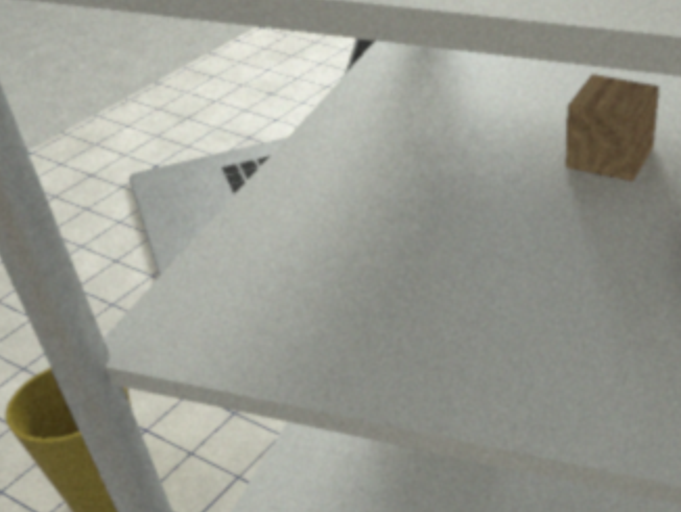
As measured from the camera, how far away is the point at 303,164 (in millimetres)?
463

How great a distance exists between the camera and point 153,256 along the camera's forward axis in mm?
938

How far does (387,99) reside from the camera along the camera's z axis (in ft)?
1.662

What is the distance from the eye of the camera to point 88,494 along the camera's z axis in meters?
0.665

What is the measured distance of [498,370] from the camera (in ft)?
1.091

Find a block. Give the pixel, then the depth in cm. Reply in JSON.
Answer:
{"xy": [611, 126], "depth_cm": 40.7}

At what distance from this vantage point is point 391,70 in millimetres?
533

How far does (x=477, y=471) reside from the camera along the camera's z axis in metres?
0.484
